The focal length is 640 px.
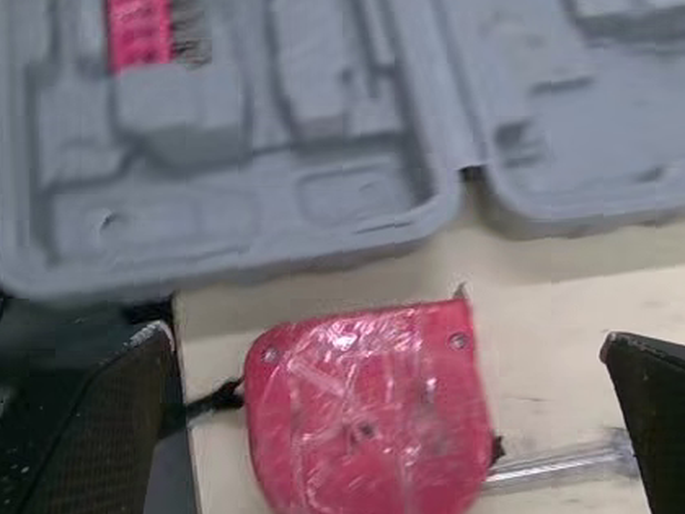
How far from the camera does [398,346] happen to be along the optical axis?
5.53 inches

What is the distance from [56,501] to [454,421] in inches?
3.64

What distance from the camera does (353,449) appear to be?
133 mm

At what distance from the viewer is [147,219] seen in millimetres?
177

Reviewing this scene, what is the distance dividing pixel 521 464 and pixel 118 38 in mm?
160

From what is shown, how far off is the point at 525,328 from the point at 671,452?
9.7 centimetres

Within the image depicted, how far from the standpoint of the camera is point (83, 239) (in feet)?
0.566

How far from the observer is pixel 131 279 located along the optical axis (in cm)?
15.2

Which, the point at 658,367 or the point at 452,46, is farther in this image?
the point at 452,46

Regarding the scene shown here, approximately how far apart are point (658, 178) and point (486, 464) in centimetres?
9.5

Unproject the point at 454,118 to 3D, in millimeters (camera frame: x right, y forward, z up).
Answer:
(30, 176, 37)

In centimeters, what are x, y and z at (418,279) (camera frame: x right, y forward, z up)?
(2.1, 18.1, -0.7)

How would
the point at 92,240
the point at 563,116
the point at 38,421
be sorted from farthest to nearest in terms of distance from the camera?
1. the point at 563,116
2. the point at 92,240
3. the point at 38,421

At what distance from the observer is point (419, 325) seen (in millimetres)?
142

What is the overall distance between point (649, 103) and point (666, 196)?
0.047 meters

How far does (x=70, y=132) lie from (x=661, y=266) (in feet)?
0.570

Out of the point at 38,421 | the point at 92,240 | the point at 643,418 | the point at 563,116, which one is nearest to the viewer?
the point at 38,421

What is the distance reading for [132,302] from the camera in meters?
0.161

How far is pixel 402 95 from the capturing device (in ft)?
0.594

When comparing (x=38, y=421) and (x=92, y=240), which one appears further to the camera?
(x=92, y=240)

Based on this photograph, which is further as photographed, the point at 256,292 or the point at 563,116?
the point at 563,116

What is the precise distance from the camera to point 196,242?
175 mm

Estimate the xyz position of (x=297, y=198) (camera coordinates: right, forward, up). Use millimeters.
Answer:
(-13, 182, 16)
